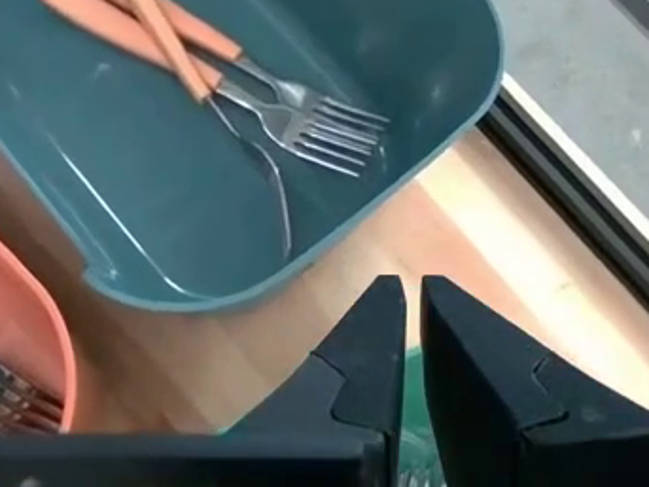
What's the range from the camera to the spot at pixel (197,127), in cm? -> Around 33.5 cm.
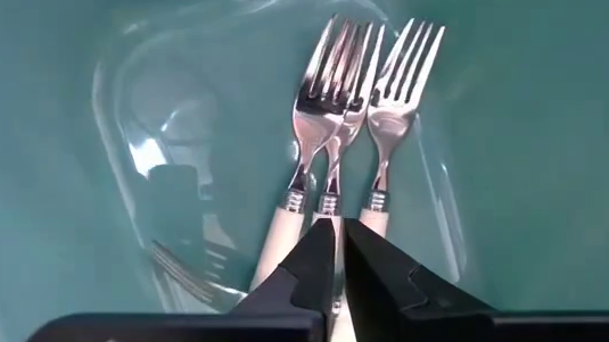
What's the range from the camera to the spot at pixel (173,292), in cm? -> Around 16.6 cm.
